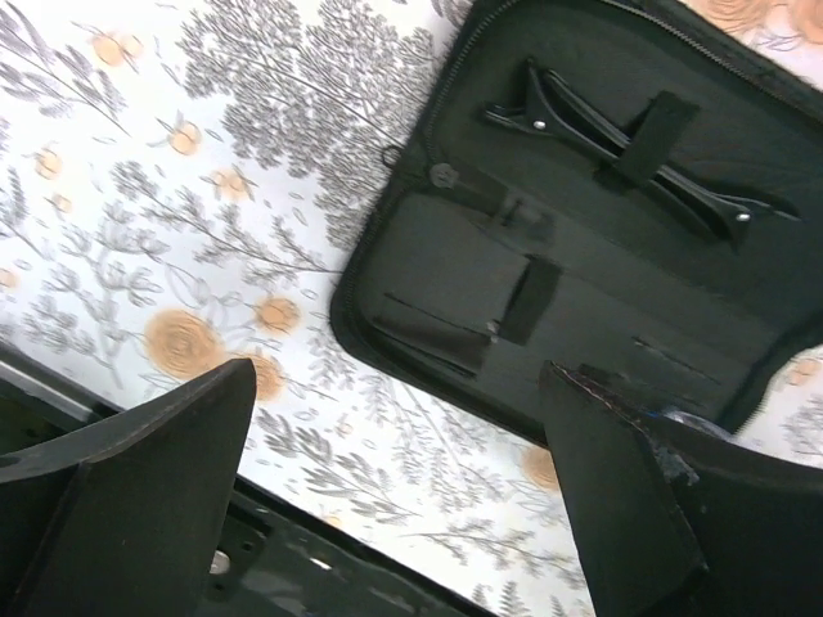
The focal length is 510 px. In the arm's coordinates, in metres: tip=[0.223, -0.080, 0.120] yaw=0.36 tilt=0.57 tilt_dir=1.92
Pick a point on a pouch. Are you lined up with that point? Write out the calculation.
Pouch: at (450, 270)
Going straight down, the gripper lands at: (398, 285)
Error right in the picture ~ 0.025 m
Error up in the picture ~ 0.008 m
Picture right, in the arm's axes = (cos(yaw), sin(yaw)) = (cos(0.36), sin(0.36)) = (0.936, 0.352)
Picture up, in the arm's axes = (-sin(yaw), cos(yaw)) = (-0.352, 0.936)
Move = error right * picture right + error up * picture up = 0.025 * (0.936, 0.352) + 0.008 * (-0.352, 0.936) = (0.021, 0.016) m
Goal = tip + move = (0.223, -0.080) + (0.021, 0.016) = (0.244, -0.064) m
Length of the move = sqrt(0.021**2 + 0.016**2) = 0.026 m
Lined up (within 0.02 m)? 0.026 >= 0.02, so no
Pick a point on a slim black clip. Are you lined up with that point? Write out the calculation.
Slim black clip: at (630, 147)
Going straight down, the gripper lands at: (398, 285)
Error right in the picture ~ 0.102 m
Error up in the picture ~ 0.066 m
Picture right, in the arm's axes = (cos(yaw), sin(yaw)) = (cos(0.36), sin(0.36)) = (0.936, 0.352)
Picture up, in the arm's axes = (-sin(yaw), cos(yaw)) = (-0.352, 0.936)
Move = error right * picture right + error up * picture up = 0.102 * (0.936, 0.352) + 0.066 * (-0.352, 0.936) = (0.072, 0.098) m
Goal = tip + move = (0.223, -0.080) + (0.072, 0.098) = (0.295, 0.018) m
Length of the move = sqrt(0.072**2 + 0.098**2) = 0.122 m
Lined up (within 0.02 m)? 0.122 >= 0.02, so no
